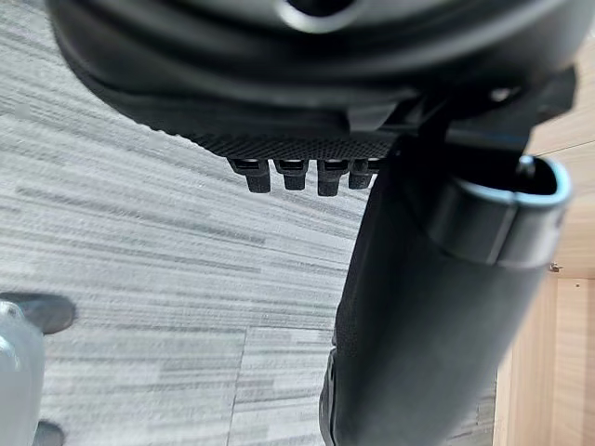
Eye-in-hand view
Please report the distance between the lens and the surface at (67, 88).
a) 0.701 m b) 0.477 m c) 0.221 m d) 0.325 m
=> b)
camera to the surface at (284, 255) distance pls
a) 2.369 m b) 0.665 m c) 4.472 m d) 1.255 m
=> b)
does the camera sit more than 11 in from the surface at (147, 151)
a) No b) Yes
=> b)
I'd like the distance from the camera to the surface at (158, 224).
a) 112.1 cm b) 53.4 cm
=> b)
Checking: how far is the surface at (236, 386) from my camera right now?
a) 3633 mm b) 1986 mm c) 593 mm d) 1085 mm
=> c)
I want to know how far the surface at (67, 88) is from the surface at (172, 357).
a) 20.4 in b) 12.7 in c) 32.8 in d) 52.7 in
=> a)
